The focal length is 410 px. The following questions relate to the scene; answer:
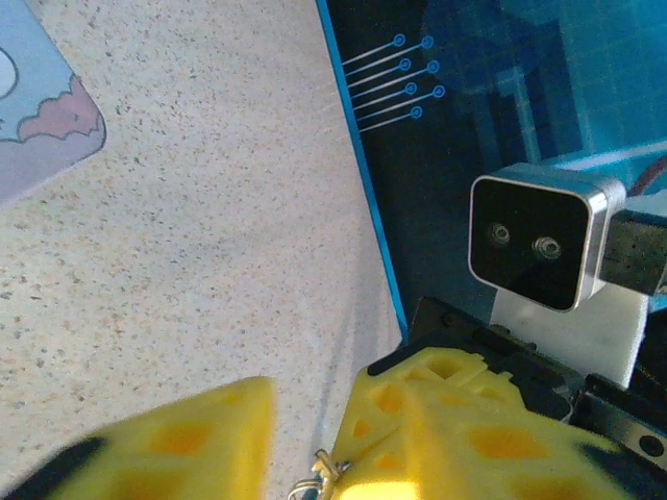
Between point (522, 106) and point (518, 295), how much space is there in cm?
50.3

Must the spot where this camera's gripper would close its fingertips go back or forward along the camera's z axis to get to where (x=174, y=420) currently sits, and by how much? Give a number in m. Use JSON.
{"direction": "back", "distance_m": 0.023}

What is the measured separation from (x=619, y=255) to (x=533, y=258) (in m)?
0.025

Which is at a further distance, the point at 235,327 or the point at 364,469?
the point at 235,327

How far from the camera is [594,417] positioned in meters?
0.131

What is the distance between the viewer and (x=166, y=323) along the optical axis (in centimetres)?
25.3

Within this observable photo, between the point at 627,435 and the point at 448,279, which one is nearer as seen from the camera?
the point at 627,435

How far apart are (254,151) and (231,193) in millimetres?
61

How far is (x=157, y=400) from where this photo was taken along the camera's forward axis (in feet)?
0.778

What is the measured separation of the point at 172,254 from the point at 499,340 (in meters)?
0.207

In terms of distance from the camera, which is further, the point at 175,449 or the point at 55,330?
the point at 55,330

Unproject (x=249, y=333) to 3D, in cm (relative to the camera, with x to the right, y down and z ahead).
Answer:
(-6.6, 6.7, 32.1)

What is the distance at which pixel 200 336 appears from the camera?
276 mm

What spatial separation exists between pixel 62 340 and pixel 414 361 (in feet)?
0.564

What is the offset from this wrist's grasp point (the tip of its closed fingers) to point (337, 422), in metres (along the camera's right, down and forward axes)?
(0.003, 0.143, 0.321)

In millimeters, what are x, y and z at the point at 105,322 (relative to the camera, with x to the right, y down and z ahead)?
(-124, 40, 219)

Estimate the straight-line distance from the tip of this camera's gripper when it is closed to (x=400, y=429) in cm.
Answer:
2.7

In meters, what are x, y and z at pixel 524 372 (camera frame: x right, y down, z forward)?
(0.062, 0.040, 0.130)

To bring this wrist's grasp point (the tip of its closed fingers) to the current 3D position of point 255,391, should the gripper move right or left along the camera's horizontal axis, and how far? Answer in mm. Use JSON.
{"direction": "left", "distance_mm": 17}

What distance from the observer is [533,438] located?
6.6 cm

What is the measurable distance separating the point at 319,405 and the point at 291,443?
5.6 cm

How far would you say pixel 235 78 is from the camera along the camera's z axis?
14.47 inches

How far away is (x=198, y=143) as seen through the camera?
31.0 cm

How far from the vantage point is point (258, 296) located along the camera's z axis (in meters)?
0.341

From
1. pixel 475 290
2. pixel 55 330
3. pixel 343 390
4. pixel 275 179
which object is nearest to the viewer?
pixel 55 330

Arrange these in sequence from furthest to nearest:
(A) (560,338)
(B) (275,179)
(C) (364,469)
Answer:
(B) (275,179) → (A) (560,338) → (C) (364,469)

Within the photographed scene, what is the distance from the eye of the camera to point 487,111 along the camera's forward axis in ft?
1.898
